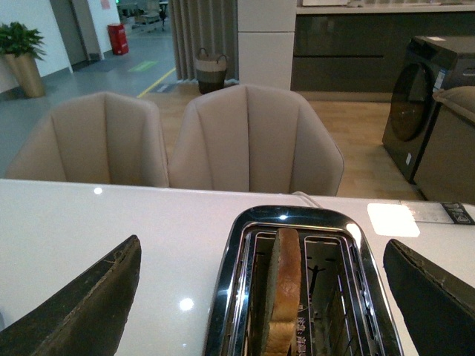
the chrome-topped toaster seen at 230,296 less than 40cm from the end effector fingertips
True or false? True
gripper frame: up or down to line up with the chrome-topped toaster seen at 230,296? Down
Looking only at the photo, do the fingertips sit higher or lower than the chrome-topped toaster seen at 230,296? Higher
